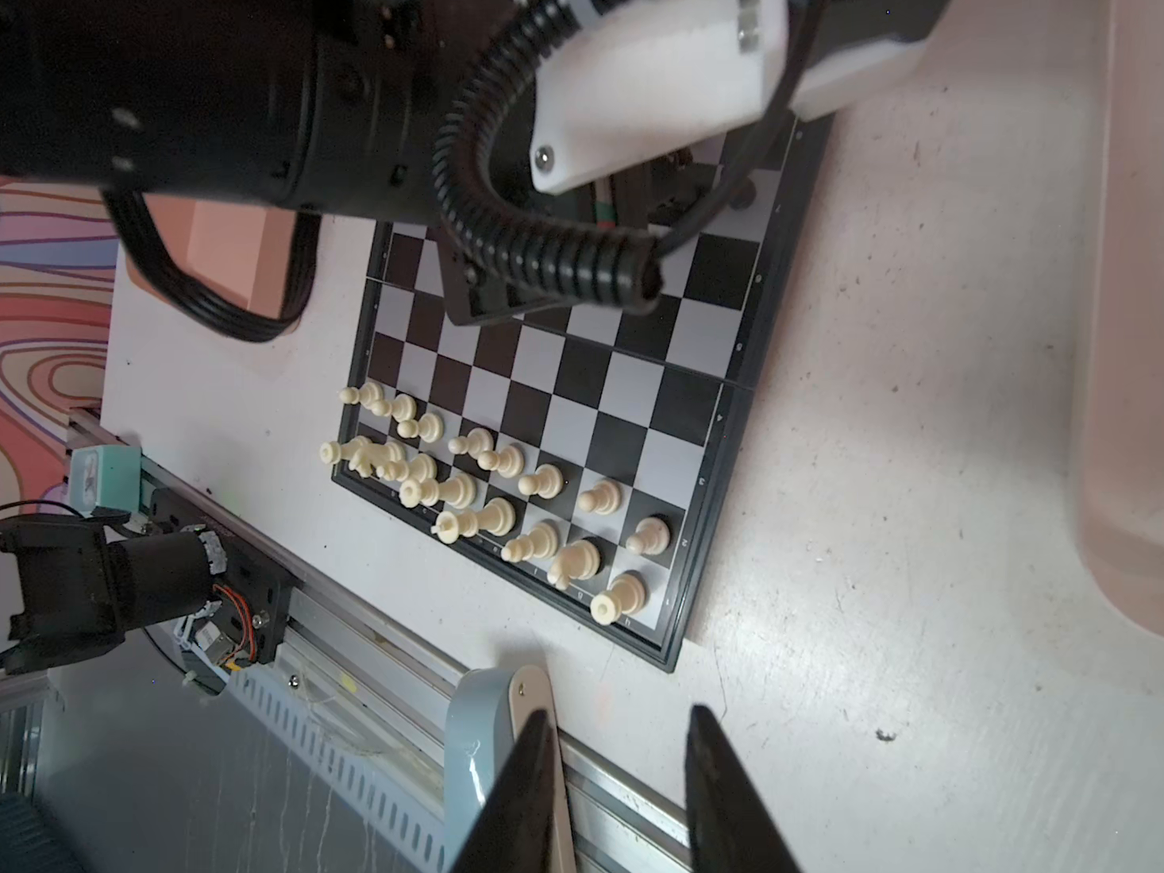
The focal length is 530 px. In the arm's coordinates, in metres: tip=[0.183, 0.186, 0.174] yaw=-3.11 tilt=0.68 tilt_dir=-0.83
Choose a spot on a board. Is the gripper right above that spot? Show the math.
Board: pixel (617, 396)
Going straight down, the gripper lands at: (779, 562)
Gap right in the picture ≈ -0.069 m
Gap up in the picture ≈ 0.071 m
Picture right, in the arm's axes = (cos(yaw), sin(yaw)) = (cos(-3.11), sin(-3.11)) = (-1.000, -0.032)
Picture up, in the arm's axes = (-sin(yaw), cos(yaw)) = (0.032, -1.000)
Move = gap right × picture right + gap up × picture up = -0.069 × (-1.000, -0.032) + 0.071 × (0.032, -1.000) = (0.071, -0.069) m
Target = tip + move = (0.183, 0.186) + (0.071, -0.069) = (0.254, 0.117) m
Distance to move = √(0.071² + (-0.069)²) = 0.099 m
Lined up (within 0.02 m)? 0.099 ≥ 0.02, so no
